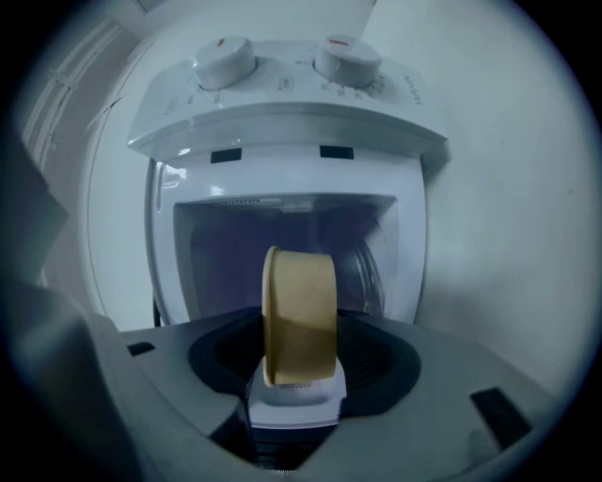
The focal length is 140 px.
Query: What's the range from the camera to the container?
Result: around 3.2 inches
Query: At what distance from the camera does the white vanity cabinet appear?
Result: not in frame
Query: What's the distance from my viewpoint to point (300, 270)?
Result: around 3.5 inches
